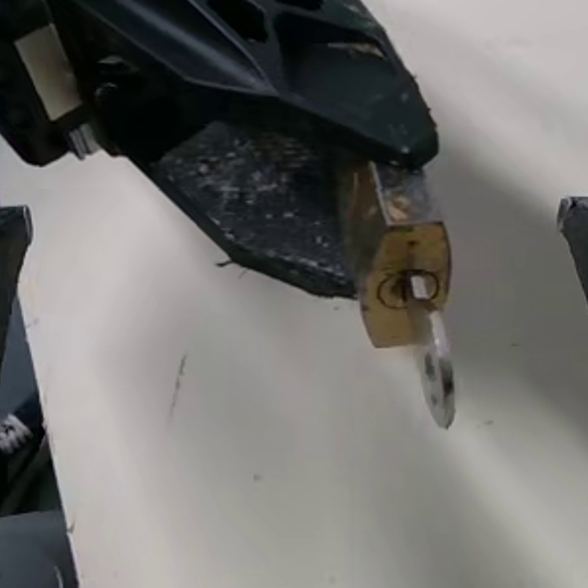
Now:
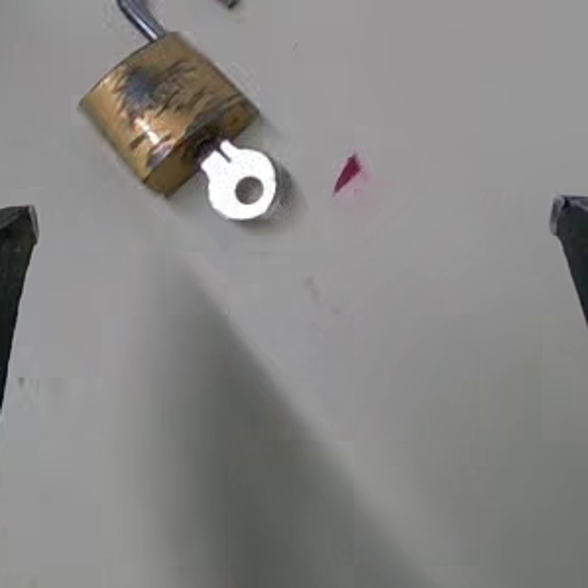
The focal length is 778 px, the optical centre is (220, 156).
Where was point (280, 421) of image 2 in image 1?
out of view
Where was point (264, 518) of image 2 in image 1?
out of view
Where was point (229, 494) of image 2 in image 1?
out of view
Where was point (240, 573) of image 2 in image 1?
out of view
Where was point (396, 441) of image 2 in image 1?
out of view
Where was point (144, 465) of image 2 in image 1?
out of view
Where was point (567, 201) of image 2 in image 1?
on the gripper
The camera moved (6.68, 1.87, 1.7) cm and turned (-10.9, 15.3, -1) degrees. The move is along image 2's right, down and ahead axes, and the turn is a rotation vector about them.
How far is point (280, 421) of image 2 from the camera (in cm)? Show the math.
In image 1: out of view, so can't triangulate
Estimated depth: about 12.2 cm
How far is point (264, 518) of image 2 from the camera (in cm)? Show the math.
In image 1: out of view, so can't triangulate
Estimated depth: about 11.7 cm
